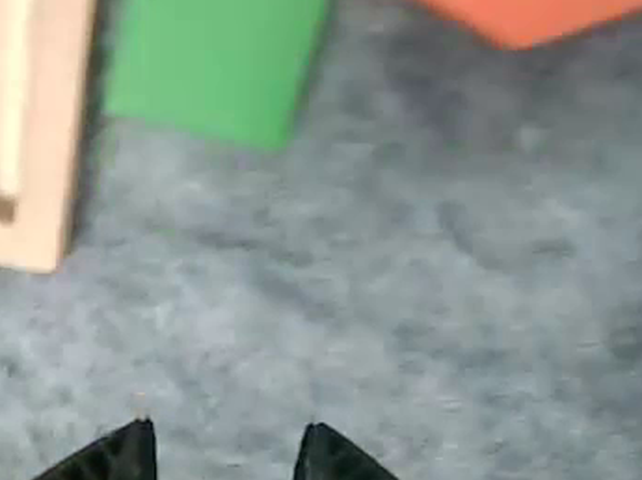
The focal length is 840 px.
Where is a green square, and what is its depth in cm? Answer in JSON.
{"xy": [227, 6], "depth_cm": 15.2}
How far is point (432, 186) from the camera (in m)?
0.18
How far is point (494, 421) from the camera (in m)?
0.20
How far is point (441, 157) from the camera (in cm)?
17.3
